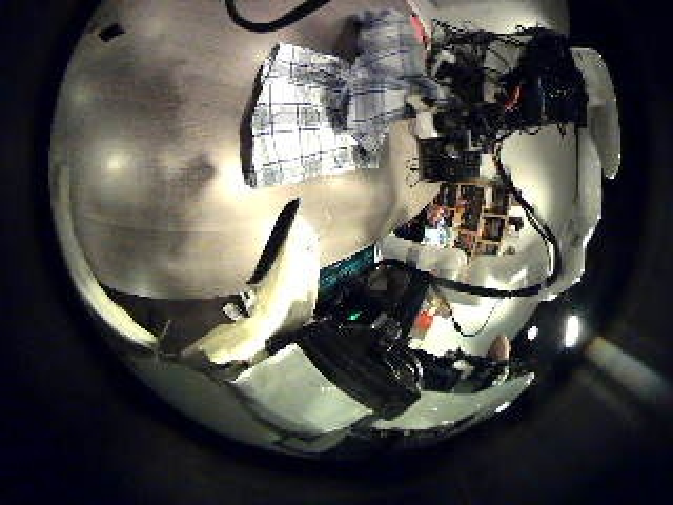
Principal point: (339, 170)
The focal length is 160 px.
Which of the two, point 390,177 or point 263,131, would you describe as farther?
point 390,177

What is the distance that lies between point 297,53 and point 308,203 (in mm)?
212

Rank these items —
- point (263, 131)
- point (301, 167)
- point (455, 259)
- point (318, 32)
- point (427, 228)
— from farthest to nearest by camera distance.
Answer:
1. point (427, 228)
2. point (455, 259)
3. point (318, 32)
4. point (301, 167)
5. point (263, 131)

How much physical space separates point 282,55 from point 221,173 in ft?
0.512

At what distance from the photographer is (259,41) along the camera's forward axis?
0.161 m

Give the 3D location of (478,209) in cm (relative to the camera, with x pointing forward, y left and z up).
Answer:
(180.0, -203.3, -57.0)

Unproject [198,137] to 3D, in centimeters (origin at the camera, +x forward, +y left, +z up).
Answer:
(13.3, 15.1, 3.5)

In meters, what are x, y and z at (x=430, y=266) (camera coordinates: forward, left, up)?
(0.420, -0.294, -0.310)

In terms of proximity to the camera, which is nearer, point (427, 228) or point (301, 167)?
point (301, 167)

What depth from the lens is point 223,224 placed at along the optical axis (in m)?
0.157

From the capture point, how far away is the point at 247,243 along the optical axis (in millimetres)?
177

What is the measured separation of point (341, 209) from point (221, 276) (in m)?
0.224

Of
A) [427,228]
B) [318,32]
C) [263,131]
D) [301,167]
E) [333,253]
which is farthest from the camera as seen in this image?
[427,228]

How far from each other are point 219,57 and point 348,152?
228 mm

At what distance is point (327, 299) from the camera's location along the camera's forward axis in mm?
404

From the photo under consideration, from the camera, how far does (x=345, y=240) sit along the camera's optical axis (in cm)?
31.1

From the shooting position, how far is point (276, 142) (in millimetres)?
157

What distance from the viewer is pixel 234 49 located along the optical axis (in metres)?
0.142

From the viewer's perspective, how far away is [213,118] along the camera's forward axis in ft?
0.466

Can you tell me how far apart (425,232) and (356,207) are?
1608 millimetres

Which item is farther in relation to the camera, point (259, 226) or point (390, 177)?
point (390, 177)

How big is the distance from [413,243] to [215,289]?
578mm

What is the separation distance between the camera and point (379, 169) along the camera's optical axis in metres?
0.375
